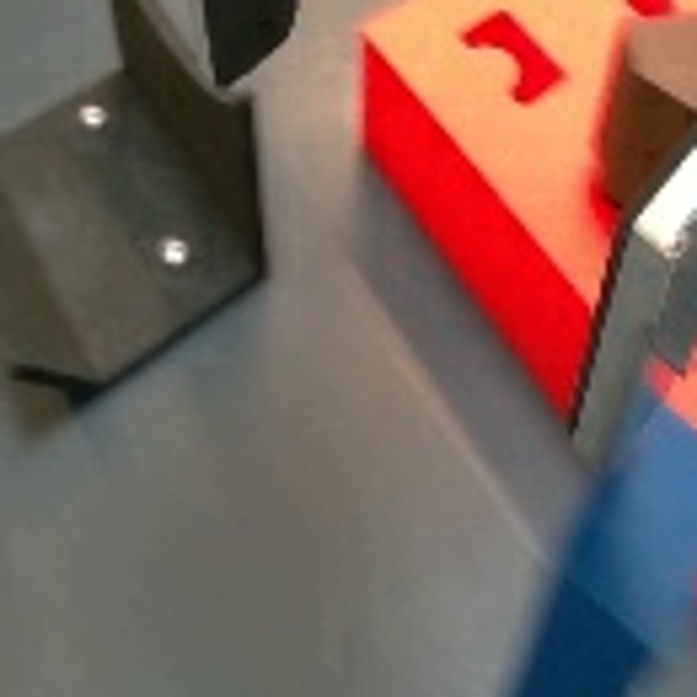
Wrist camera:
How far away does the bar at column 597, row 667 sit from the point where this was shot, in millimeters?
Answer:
138
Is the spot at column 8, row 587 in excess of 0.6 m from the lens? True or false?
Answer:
false
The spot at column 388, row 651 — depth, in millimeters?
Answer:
281
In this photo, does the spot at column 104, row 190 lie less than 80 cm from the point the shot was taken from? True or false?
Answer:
true
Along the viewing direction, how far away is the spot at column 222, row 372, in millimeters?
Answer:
332
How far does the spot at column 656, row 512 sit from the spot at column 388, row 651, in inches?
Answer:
6.3
